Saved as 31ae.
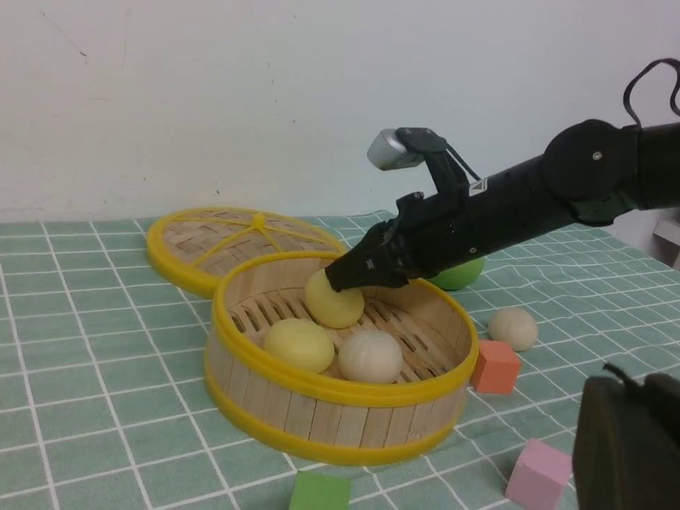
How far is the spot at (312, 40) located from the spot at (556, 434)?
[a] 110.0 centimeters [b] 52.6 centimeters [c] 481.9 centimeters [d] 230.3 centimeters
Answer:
b
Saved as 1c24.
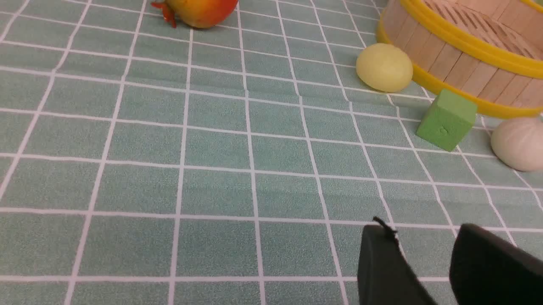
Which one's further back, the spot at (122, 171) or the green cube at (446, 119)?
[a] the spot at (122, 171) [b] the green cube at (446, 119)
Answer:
b
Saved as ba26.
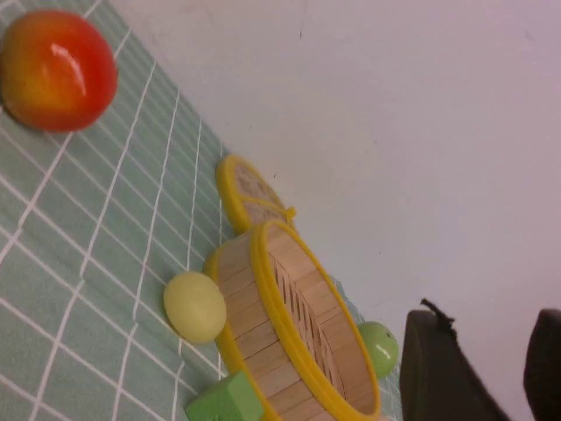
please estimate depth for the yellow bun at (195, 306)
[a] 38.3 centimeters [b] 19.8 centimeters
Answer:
a
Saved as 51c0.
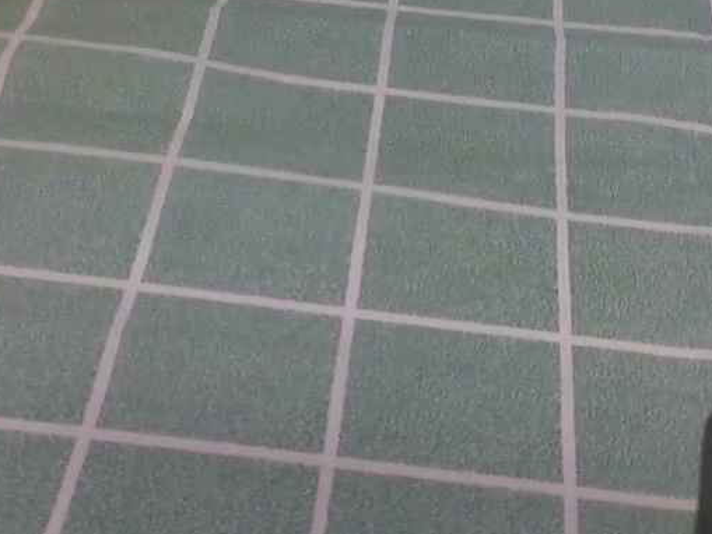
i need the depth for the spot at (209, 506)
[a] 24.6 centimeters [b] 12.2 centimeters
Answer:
a
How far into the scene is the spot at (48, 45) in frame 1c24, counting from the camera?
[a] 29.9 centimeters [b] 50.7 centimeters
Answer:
a
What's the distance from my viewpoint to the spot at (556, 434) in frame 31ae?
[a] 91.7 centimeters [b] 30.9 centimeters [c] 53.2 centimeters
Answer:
c
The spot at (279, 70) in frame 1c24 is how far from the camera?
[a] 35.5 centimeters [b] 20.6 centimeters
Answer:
a
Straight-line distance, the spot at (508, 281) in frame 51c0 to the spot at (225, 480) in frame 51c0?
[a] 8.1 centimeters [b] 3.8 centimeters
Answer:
a
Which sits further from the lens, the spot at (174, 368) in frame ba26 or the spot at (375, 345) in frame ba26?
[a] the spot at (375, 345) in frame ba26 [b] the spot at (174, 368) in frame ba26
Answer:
a
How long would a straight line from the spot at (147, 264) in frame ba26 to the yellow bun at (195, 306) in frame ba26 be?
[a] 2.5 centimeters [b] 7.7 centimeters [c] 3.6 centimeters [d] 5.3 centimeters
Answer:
d
